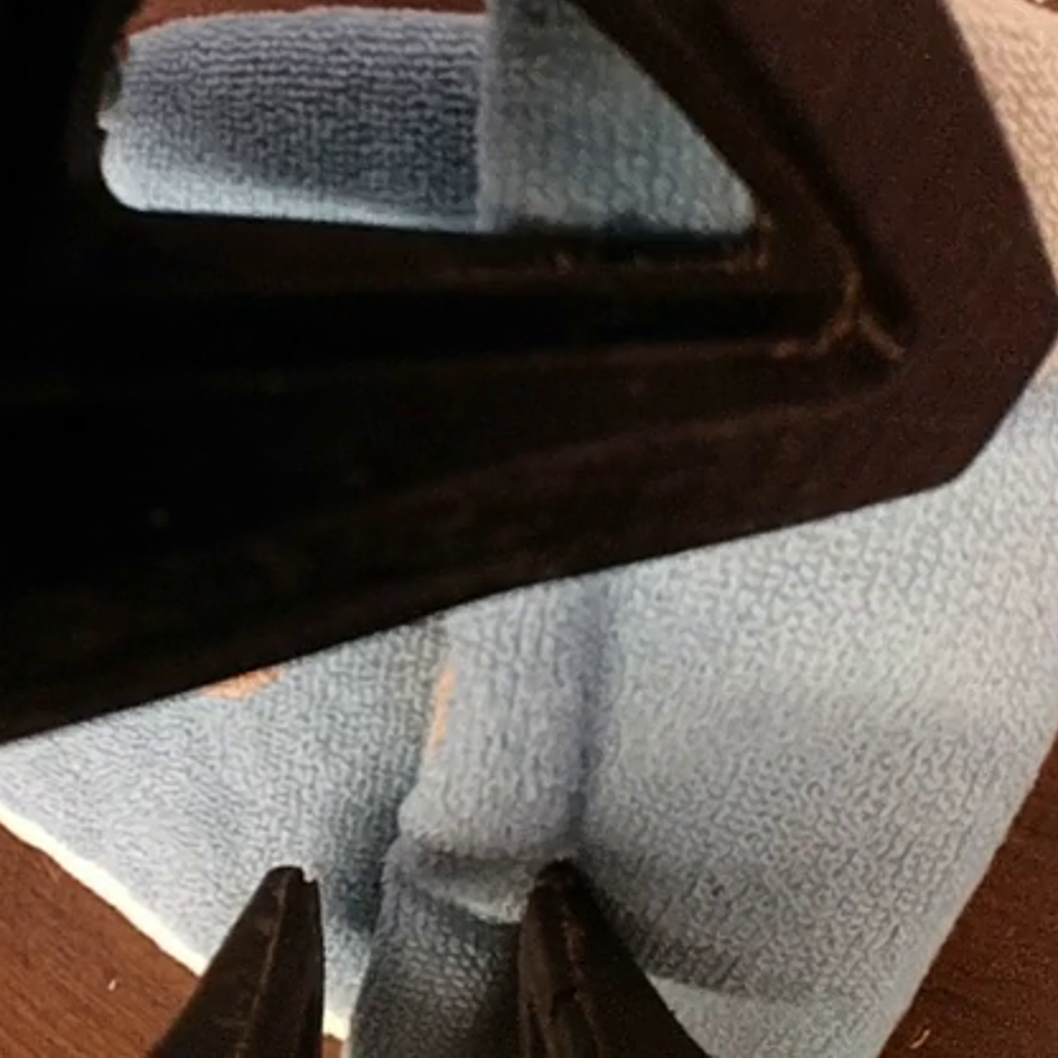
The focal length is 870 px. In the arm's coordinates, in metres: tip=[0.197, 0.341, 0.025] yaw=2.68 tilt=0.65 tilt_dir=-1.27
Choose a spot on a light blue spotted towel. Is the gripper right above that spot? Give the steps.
Light blue spotted towel: pixel (782, 738)
Going straight down, the gripper lands at: (420, 904)
Offset right in the picture ~ 0.040 m
Offset up in the picture ~ 0.029 m
Picture right, in the arm's axes = (cos(yaw), sin(yaw)) = (cos(2.68), sin(2.68)) = (-0.895, 0.445)
Picture up, in the arm's axes = (-sin(yaw), cos(yaw)) = (-0.445, -0.895)
Move = offset right * picture right + offset up * picture up = 0.040 * (-0.895, 0.445) + 0.029 * (-0.445, -0.895) = (-0.049, -0.008) m
New position = tip + move = (0.197, 0.341) + (-0.049, -0.008) = (0.148, 0.333) m
Length of the move = sqrt((-0.049)**2 + (-0.008)**2) = 0.050 m
Lined up (within 0.02 m)? 0.050 >= 0.02, so no
